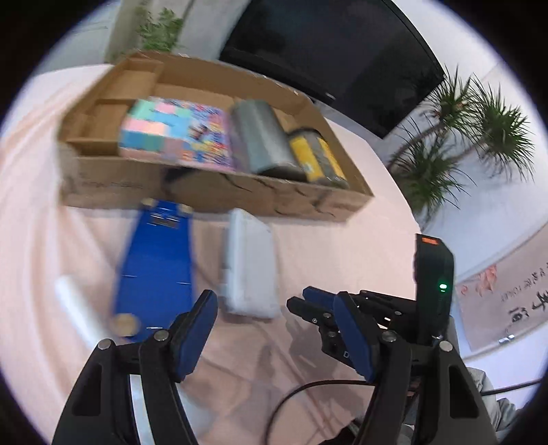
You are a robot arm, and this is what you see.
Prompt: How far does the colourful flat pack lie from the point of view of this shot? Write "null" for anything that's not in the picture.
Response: 9.7 inches

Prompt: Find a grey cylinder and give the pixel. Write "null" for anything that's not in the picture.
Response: (x=263, y=137)

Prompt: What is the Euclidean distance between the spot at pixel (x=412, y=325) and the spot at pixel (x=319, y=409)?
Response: 5.6 inches

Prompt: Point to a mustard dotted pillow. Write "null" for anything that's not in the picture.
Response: null

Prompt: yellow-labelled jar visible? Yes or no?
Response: yes

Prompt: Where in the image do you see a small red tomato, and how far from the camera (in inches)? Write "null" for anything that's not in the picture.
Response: null

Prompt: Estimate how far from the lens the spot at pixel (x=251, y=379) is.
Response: 6.6 inches

